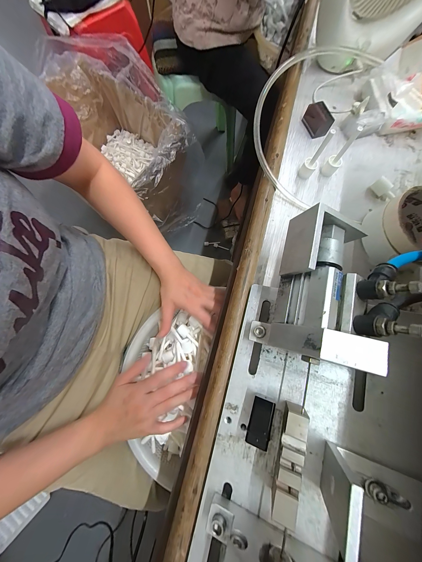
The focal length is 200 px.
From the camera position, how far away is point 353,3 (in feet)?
0.936

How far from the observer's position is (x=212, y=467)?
185 mm

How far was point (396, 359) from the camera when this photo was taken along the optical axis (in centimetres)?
17.0

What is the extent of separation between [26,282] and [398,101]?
0.499 meters

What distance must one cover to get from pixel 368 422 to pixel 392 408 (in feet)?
0.071

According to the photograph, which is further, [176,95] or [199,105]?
[199,105]

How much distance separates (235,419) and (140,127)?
97.6 cm

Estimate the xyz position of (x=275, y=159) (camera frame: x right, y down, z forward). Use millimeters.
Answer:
(92, -173, 281)

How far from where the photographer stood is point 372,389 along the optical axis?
0.168 meters

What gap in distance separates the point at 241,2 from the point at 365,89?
0.499 metres

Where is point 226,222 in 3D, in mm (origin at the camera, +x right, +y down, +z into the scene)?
(81, -297, 1006)

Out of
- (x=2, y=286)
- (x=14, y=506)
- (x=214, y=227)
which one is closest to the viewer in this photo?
(x=2, y=286)

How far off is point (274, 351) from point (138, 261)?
28.9 cm

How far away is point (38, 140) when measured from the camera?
185 mm

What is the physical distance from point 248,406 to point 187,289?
204mm

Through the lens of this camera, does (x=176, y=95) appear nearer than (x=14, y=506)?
No

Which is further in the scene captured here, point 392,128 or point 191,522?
point 392,128

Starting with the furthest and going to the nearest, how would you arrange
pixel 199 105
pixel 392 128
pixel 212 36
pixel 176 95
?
pixel 199 105, pixel 176 95, pixel 212 36, pixel 392 128

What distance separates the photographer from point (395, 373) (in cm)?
16.8

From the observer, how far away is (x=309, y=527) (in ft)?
0.503

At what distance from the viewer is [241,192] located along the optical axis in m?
0.892

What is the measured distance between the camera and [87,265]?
1.018ft

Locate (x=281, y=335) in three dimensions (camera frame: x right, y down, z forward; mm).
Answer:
(58, 45, 162)
